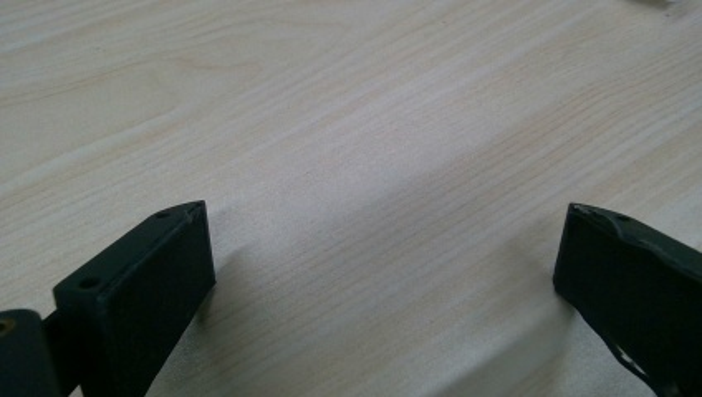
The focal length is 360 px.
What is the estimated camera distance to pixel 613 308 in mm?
74

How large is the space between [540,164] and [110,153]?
142 mm

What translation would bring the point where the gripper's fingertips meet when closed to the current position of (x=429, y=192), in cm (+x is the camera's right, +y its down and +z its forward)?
(1.5, -0.9, -0.1)

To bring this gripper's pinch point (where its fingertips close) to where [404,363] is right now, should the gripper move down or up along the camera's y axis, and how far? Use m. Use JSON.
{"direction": "down", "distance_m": 0.036}

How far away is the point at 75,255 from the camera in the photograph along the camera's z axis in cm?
10.5

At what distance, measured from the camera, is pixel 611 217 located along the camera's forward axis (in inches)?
2.99

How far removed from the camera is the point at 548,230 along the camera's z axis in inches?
4.26

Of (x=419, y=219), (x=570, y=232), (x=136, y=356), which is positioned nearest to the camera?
(x=136, y=356)

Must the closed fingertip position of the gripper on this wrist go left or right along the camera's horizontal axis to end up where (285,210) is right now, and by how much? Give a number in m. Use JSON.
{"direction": "left", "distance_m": 0.030}

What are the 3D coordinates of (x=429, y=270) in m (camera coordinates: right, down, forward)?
(0.023, 0.021, 0.104)

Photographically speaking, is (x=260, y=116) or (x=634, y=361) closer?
(x=634, y=361)

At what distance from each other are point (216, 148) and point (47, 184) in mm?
54

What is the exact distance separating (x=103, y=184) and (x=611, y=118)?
0.563 feet

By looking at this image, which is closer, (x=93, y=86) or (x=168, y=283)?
(x=168, y=283)

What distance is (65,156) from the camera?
11.9cm

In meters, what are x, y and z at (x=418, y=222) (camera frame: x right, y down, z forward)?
(0.020, 0.007, 0.109)

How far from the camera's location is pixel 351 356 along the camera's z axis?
9.5 centimetres

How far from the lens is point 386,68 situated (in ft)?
0.44

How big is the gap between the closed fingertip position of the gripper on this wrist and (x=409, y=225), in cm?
1.0

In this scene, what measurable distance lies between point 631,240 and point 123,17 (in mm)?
186

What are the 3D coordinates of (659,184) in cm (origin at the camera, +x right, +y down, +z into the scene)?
(9.8, -0.5, 11.3)

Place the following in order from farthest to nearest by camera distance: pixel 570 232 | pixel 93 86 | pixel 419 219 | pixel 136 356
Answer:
pixel 93 86 > pixel 419 219 > pixel 570 232 > pixel 136 356

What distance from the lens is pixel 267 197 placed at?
0.369 ft

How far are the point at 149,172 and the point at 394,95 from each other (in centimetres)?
8.7

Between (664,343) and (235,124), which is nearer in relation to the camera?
(664,343)

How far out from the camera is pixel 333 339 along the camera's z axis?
0.315ft
